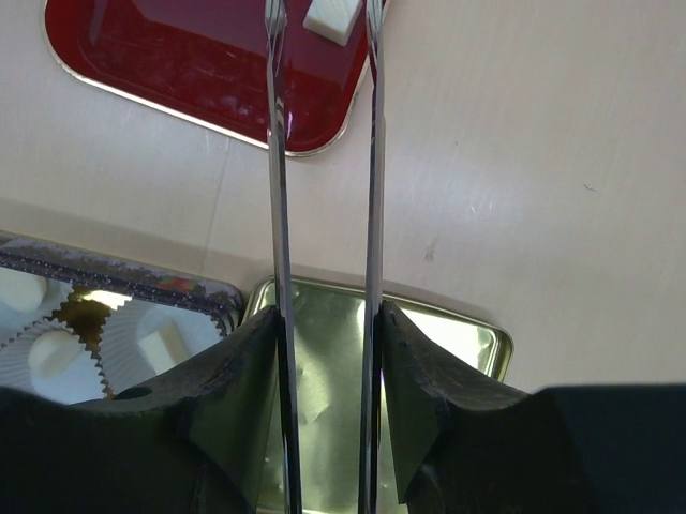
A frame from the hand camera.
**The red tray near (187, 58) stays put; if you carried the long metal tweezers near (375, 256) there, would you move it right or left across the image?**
left

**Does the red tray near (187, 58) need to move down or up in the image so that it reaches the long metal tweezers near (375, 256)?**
down

